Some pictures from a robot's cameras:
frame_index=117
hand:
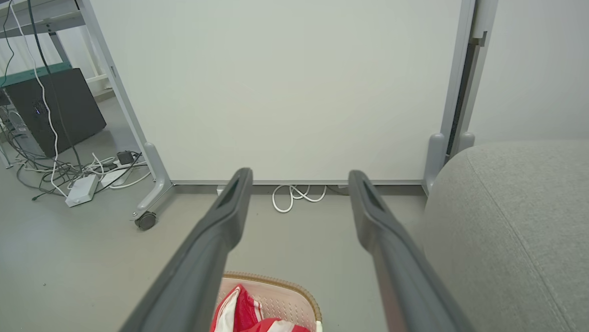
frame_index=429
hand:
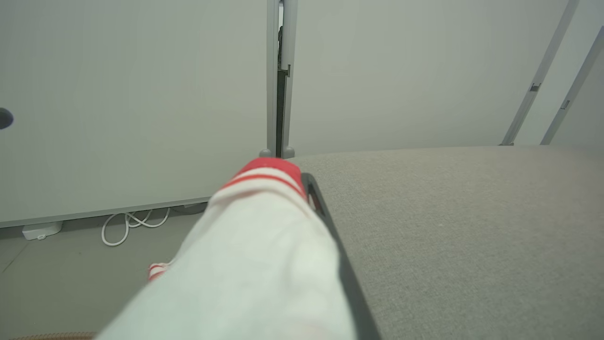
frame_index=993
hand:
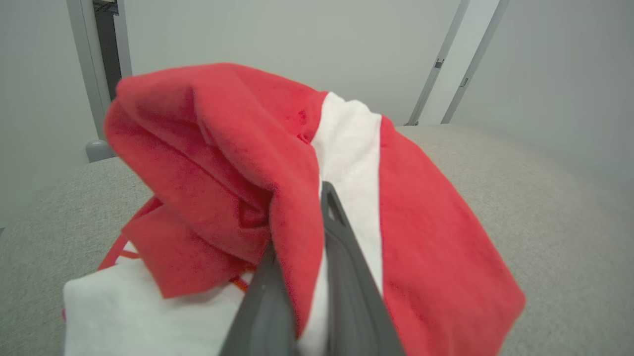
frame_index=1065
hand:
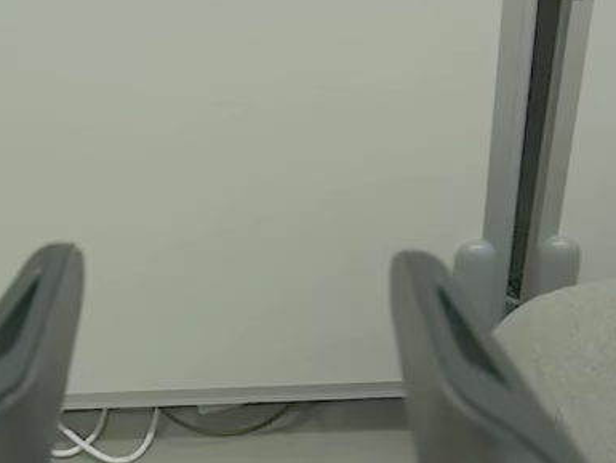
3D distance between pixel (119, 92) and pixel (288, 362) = 32.9 centimetres
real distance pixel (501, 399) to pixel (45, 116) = 67.0 centimetres
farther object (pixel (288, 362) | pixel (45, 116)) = Pixel (288, 362)
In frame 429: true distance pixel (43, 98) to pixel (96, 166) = 20.1 centimetres
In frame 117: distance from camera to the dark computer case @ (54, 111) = 149.3 centimetres
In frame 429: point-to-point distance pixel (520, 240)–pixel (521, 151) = 37.9 centimetres
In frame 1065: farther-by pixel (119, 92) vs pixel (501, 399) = 60.3 centimetres
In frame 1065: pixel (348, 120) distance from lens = 71.1 centimetres
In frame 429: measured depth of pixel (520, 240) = 27.7 centimetres
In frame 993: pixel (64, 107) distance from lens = 40.1 centimetres
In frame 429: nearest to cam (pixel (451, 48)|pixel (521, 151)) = Pixel (521, 151)
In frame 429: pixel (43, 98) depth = 51.2 centimetres
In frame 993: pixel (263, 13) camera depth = 51.5 centimetres
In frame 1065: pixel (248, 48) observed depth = 67.7 centimetres
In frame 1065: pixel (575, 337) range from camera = 44.7 centimetres
